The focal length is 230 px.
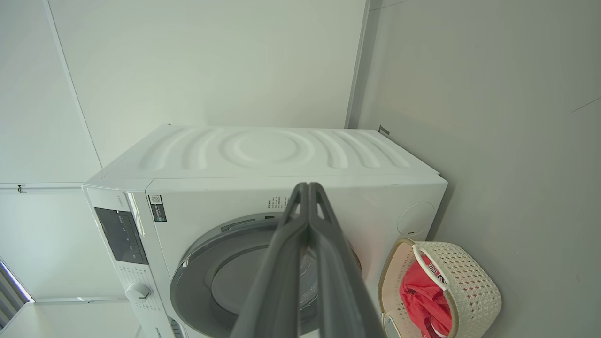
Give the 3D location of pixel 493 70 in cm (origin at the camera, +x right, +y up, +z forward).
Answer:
(39.3, 23.9, 44.6)

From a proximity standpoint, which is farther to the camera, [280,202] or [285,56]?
[285,56]

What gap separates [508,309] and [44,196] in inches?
66.69

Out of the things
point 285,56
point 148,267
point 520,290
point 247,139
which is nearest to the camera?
point 520,290

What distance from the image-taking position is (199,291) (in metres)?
0.585

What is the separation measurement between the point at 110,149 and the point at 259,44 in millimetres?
837

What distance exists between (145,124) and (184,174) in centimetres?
69.1

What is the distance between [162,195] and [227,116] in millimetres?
669

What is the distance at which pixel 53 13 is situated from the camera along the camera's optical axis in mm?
781

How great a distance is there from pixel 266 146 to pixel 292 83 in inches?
17.40

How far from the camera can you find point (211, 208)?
50.7 centimetres

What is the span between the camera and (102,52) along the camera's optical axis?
2.841ft

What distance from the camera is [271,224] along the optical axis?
1.684 ft

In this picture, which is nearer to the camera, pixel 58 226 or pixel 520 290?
pixel 520 290

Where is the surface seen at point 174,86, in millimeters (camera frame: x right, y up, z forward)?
(-522, 429, 955)

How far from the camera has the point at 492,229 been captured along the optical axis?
0.485 meters

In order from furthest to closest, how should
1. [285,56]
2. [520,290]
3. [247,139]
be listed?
[285,56]
[247,139]
[520,290]

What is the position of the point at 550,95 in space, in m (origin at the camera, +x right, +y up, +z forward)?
(0.441, 0.163, 0.377)

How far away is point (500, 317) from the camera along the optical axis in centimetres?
44.8

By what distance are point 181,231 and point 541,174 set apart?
0.726 metres

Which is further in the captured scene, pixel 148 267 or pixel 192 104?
pixel 192 104

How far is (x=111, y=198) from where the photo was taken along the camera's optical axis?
0.494 metres

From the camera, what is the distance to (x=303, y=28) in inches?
35.88
